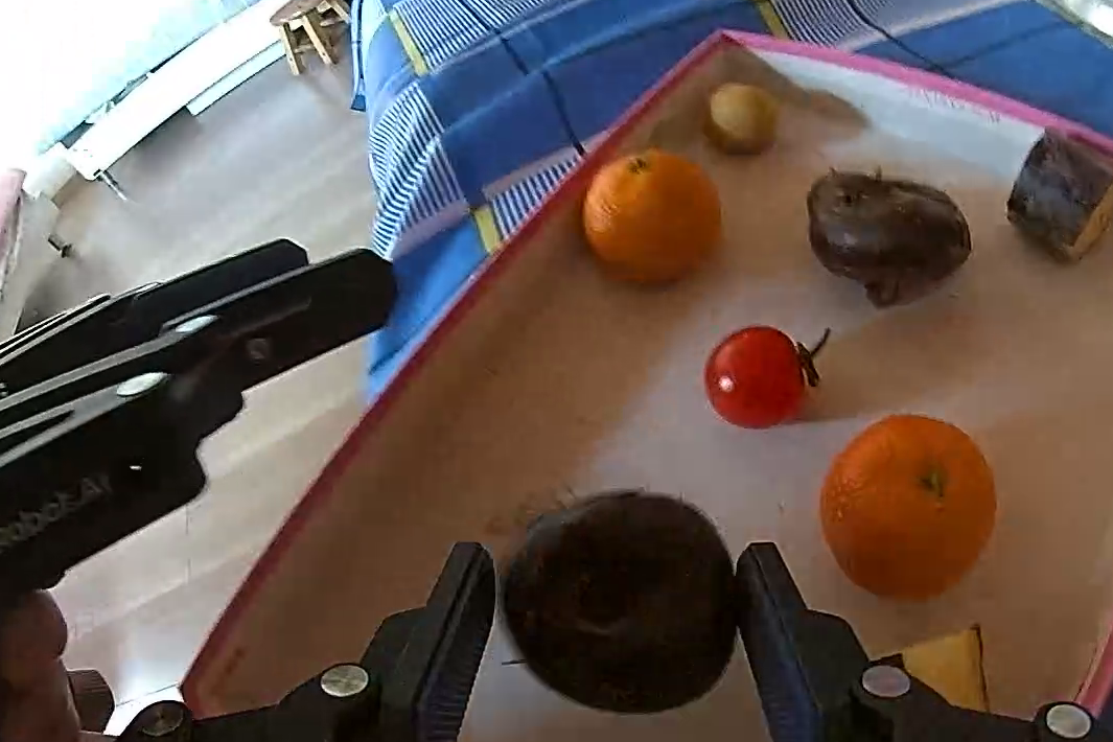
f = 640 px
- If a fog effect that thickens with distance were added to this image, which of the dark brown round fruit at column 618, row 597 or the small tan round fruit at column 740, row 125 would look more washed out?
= the small tan round fruit
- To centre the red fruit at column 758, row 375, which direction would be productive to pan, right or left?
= right
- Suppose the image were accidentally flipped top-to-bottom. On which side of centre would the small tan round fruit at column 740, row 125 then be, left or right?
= right
